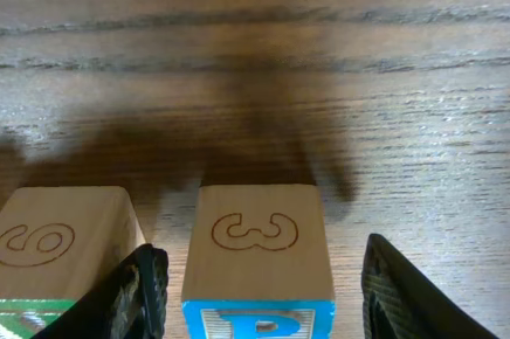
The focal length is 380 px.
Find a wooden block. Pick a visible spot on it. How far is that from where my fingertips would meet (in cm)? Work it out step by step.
Where the fingertips would meet: pixel (247, 264), depth ≈ 9.5 cm
Wooden block: pixel (259, 281), depth ≈ 7.5 cm
Ahead = object depth − fingertip depth = 7.5 − 9.5 = -2.0 cm
Right of the fingertips ≈ 0.3 cm
Down from the fingertips ≈ -0.4 cm
Total distance = √(ahead² + right² + down²) = √((-2.0)² + 0.3² + (-0.4)²) = 2.1 cm
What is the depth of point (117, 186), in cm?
9.7
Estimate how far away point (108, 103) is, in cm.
8.1
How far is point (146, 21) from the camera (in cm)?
7.0
